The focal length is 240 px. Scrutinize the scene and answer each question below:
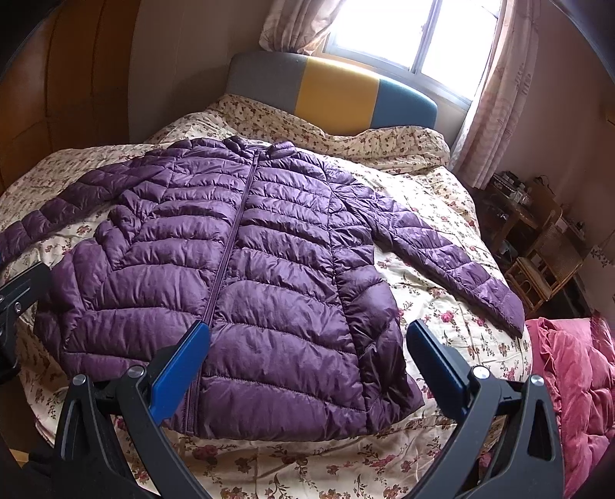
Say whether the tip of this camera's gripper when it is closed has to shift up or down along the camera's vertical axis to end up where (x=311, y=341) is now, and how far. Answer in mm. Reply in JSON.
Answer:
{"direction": "down", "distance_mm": 45}

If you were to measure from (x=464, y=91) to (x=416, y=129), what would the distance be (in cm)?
67.6

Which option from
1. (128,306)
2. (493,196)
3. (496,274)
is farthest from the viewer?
(493,196)

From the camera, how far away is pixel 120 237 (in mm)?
242

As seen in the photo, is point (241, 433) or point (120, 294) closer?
point (241, 433)

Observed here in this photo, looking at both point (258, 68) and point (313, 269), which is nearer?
point (313, 269)

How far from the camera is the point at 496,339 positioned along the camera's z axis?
0.997 feet

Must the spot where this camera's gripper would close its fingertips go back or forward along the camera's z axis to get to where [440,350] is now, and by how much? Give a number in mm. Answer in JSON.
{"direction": "back", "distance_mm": 50}

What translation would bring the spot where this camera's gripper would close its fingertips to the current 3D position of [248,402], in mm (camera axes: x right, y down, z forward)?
(-49, 80, 31)

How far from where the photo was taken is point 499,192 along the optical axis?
3.981 ft

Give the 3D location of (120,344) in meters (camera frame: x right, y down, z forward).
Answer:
(-0.166, 0.077, 0.152)

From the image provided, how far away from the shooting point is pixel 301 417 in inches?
6.48

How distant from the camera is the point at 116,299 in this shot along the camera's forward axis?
182mm

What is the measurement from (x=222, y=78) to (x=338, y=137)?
88.5 cm

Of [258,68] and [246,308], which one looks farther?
[258,68]

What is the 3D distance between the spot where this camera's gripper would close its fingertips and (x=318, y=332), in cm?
10.8

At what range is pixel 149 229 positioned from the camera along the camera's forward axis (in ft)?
0.87

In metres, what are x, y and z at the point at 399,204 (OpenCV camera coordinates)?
(0.204, -0.119, 0.492)

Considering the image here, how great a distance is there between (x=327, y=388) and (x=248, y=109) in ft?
3.75

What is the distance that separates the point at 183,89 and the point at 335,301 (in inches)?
65.87

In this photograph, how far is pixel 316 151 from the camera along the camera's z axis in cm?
103.2

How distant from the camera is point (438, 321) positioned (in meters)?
0.31

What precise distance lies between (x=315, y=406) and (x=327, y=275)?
0.539 ft

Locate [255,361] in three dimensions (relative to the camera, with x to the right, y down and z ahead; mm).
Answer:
(-45, 89, 186)

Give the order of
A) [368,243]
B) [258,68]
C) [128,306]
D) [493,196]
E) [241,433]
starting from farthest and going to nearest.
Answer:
1. [493,196]
2. [258,68]
3. [368,243]
4. [128,306]
5. [241,433]

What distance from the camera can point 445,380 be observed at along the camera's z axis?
0.226 ft

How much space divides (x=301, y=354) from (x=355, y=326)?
0.230 ft
